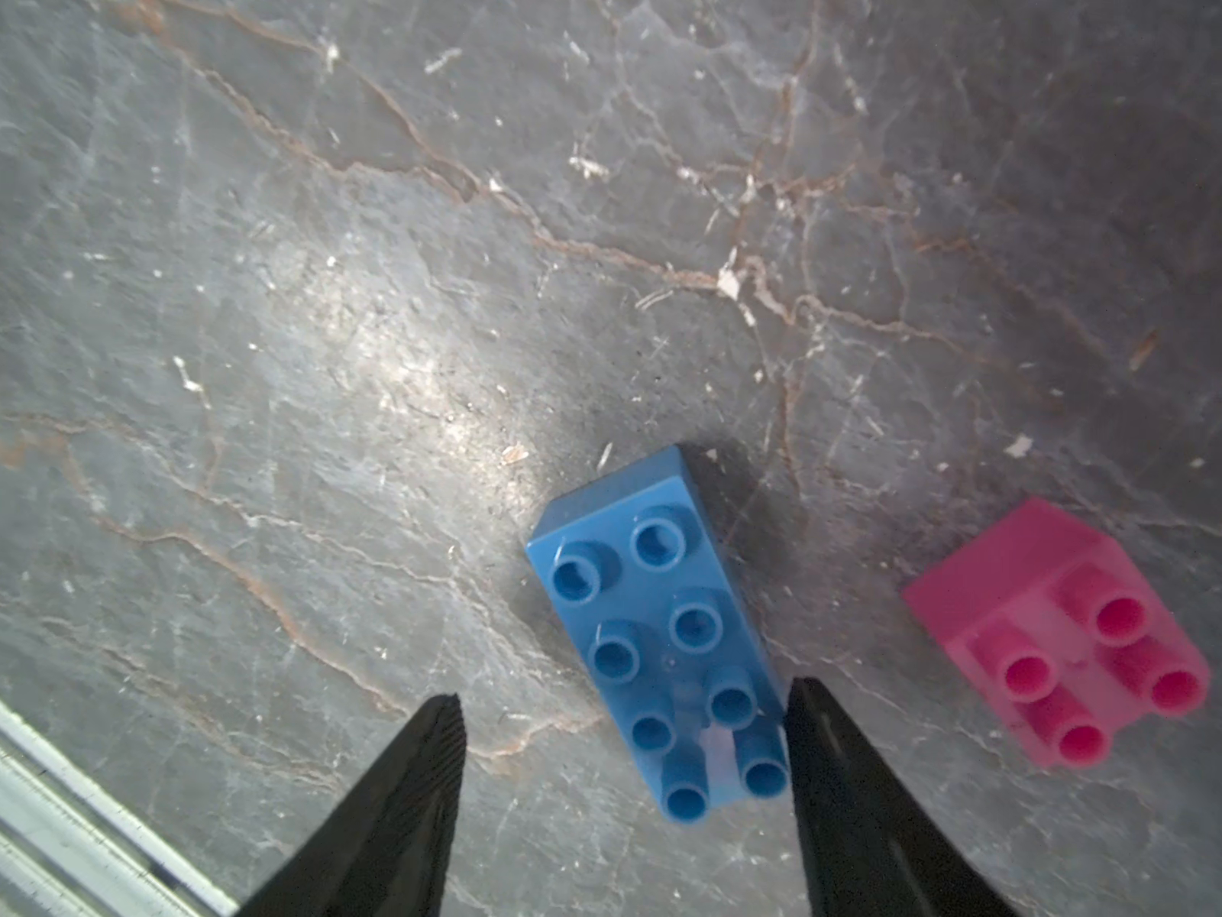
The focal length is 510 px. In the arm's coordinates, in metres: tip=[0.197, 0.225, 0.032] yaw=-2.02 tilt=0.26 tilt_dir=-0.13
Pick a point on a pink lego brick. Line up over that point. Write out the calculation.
Pink lego brick: at (1039, 609)
Going straight down, the gripper lands at: (616, 737)
Offset right in the picture ≈ 0.072 m
Offset up in the picture ≈ 0.026 m
Picture right, in the arm's axes = (cos(yaw), sin(yaw)) = (cos(-2.02), sin(-2.02)) = (-0.434, -0.901)
Picture up, in the arm's axes = (-sin(yaw), cos(yaw)) = (0.901, -0.434)
Move = offset right × picture right + offset up × picture up = 0.072 × (-0.434, -0.901) + 0.026 × (0.901, -0.434) = (-0.008, -0.076) m
Goal = tip + move = (0.197, 0.225) + (-0.008, -0.076) = (0.189, 0.149) m
Distance to move = √((-0.008)² + (-0.076)²) = 0.076 m
Lined up before moving (within 0.02 m)? 0.076 ≥ 0.02, so no
